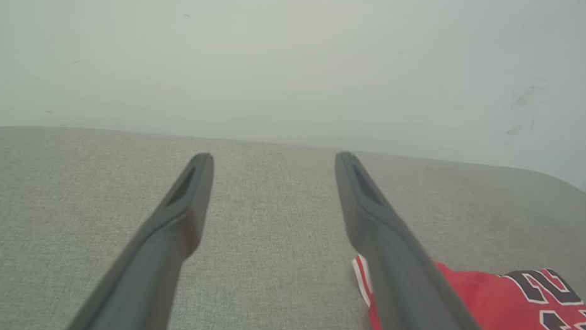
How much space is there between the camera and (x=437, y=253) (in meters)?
0.333

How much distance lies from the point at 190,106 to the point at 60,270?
464 mm

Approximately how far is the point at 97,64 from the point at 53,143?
0.850 ft

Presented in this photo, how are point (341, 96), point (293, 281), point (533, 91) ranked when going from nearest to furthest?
point (293, 281) → point (341, 96) → point (533, 91)

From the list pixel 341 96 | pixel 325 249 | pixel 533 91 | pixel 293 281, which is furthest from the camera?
pixel 533 91

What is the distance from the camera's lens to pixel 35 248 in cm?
24.5

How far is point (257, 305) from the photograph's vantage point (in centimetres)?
24.6

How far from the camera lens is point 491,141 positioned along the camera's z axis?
83.4 cm

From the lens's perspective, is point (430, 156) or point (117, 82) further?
point (430, 156)

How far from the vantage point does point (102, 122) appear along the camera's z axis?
637mm

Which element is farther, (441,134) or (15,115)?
(441,134)

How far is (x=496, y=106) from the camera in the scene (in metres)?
0.779

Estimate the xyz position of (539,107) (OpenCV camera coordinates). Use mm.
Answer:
(657, -152, 804)

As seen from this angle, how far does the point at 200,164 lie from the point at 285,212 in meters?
0.252

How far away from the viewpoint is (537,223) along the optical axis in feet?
1.406

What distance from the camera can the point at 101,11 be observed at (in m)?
0.529

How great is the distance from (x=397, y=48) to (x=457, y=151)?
350 millimetres

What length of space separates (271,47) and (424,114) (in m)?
0.412

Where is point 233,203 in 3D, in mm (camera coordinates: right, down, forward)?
(-65, 41, 342)

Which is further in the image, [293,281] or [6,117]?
[6,117]

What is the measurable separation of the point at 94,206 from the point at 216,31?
1.362ft

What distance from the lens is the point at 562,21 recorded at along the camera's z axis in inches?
27.01

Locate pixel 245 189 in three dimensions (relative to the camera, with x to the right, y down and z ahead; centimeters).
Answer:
(-5.6, 2.8, 36.8)
